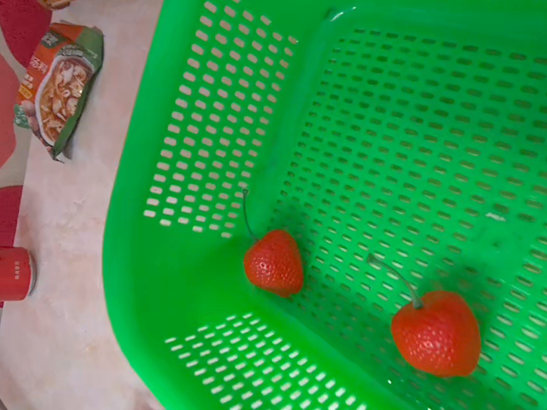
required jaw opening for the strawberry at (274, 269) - 3.7 centimetres
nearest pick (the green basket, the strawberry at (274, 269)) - the green basket
